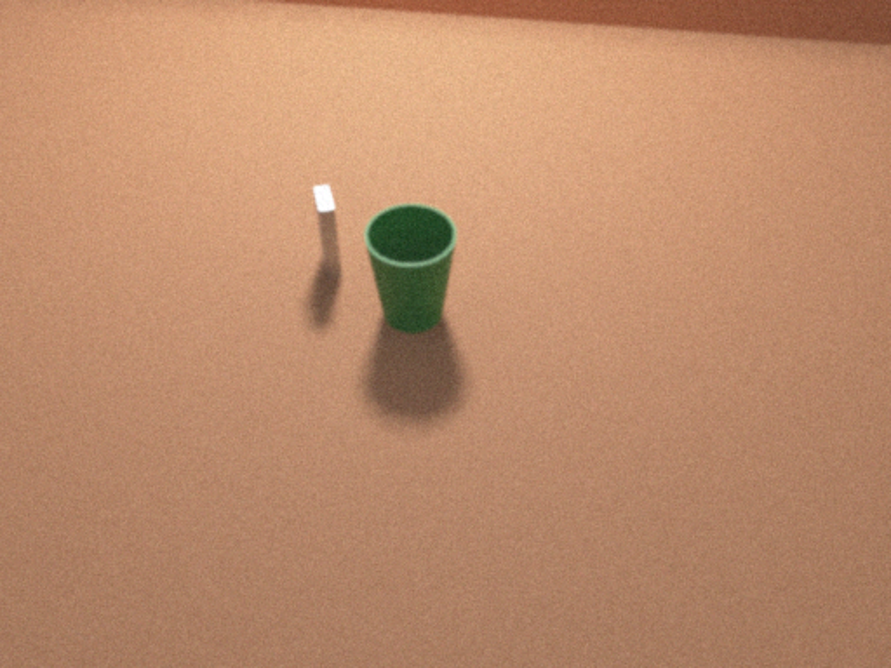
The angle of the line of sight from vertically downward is 41 deg.
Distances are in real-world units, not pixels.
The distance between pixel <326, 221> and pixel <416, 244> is 3 inches.
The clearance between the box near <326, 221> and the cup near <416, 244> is 2 inches.
